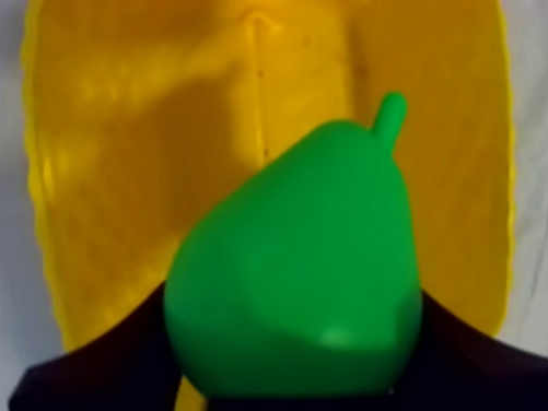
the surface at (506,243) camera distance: 15 cm
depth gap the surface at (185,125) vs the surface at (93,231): 6 cm
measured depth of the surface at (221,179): 25 cm
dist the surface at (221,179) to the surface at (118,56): 9 cm
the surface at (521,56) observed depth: 25 cm
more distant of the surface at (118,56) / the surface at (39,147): the surface at (118,56)
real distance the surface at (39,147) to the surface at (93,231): 5 cm
